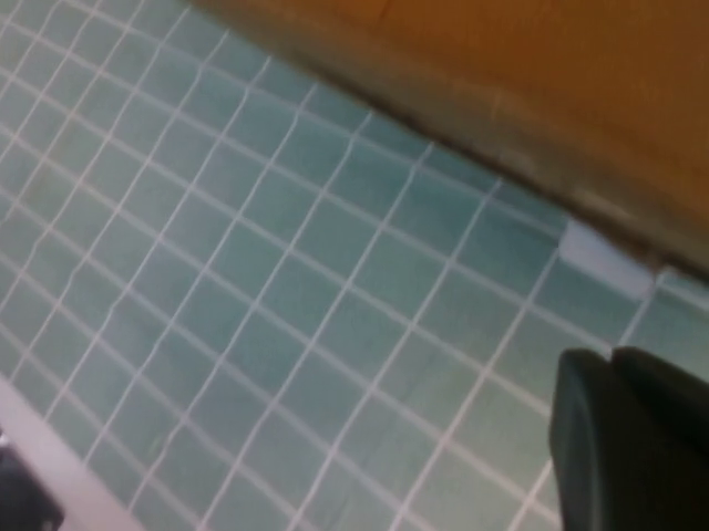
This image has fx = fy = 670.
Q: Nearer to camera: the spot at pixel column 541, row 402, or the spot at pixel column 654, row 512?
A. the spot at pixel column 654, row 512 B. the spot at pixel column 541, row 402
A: A
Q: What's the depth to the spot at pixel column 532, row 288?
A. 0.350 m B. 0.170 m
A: A
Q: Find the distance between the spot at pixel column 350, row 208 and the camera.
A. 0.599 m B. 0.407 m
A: B
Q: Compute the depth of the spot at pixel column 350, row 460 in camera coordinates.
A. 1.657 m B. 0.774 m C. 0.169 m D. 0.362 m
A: D
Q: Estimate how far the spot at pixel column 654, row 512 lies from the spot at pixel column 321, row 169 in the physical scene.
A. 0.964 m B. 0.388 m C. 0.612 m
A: B
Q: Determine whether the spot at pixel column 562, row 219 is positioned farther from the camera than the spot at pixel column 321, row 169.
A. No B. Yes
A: A
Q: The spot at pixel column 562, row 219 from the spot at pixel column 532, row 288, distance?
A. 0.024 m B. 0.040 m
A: B
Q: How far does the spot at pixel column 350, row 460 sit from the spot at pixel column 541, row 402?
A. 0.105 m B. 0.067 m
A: A
